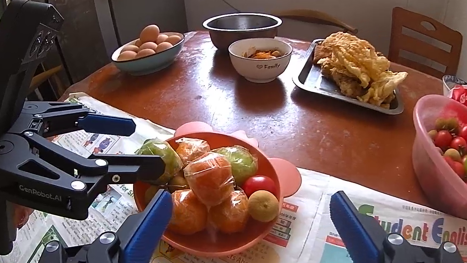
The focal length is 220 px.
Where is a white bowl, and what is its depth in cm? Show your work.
Location: (260, 71)
Opposite edges: (230, 60), (289, 60)
Size in pixels = 289 − 230 = 59 px
Real size ≈ 9.9 cm
Depth = focal length × real size ÷ size in pixels = 220 × 9.9 ÷ 59 = 36.9 cm
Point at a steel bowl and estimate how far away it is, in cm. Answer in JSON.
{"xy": [236, 21], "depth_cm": 53.9}
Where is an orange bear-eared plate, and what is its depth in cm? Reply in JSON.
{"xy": [209, 243], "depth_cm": 17.0}
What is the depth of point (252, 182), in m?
0.194
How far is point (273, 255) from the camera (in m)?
0.173
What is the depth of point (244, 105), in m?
0.339
